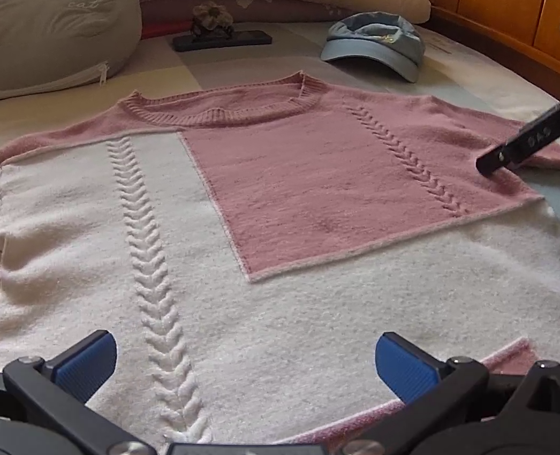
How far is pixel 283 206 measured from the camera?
277 millimetres

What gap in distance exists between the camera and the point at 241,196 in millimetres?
283

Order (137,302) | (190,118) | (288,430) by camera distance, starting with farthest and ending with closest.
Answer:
(190,118) > (137,302) > (288,430)

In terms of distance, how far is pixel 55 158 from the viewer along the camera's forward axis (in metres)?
0.307

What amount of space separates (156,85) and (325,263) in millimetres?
338

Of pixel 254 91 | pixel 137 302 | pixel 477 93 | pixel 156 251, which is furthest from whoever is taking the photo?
pixel 477 93

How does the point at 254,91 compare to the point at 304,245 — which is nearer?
the point at 304,245

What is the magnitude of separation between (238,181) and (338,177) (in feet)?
0.257

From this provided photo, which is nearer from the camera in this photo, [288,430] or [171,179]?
[288,430]

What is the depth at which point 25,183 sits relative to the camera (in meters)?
0.271

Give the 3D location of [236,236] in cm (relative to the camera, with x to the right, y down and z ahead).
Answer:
(-2.7, 0.6, 25.1)

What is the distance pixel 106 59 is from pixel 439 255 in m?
0.461

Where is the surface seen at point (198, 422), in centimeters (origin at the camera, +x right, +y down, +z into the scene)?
(-3.4, 8.4, 15.5)

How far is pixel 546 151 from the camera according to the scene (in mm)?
413

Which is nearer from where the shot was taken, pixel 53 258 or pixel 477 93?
pixel 53 258

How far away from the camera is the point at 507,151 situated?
0.266m

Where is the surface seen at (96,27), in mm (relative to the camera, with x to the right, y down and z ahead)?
(-235, -267, 436)

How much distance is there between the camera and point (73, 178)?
11.24 inches

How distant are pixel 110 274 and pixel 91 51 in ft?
1.223

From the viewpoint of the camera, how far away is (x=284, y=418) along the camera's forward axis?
159 mm

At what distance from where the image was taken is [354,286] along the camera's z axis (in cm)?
22.6

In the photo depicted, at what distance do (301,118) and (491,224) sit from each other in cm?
20.7

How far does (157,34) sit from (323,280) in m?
0.622
